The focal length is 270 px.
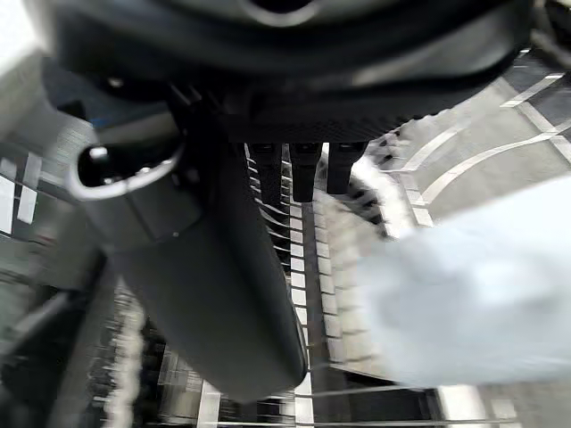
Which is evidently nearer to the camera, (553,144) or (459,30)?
(459,30)

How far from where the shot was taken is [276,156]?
0.114m

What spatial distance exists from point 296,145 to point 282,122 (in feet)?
0.154

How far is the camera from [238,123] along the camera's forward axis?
0.065 m

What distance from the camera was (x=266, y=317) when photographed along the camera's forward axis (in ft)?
0.237

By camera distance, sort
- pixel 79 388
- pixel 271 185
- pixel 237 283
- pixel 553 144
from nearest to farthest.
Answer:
pixel 237 283 → pixel 271 185 → pixel 79 388 → pixel 553 144

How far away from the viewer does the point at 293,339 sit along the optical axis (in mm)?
87

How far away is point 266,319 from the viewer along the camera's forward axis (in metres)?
0.072

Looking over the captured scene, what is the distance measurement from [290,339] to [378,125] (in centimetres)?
6.8

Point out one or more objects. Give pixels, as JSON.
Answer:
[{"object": "pale cup", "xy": [473, 295]}]

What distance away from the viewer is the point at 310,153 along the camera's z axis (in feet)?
0.365

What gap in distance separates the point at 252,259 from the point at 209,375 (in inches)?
1.52

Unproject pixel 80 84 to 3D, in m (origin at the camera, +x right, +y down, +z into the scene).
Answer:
(-0.036, -0.023, 0.046)

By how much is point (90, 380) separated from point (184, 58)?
240 millimetres

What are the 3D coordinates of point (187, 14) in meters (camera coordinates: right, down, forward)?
(-0.015, -0.029, 0.039)

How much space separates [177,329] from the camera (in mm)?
64

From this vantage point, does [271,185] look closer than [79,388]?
Yes

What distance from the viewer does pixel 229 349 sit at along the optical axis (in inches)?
2.78
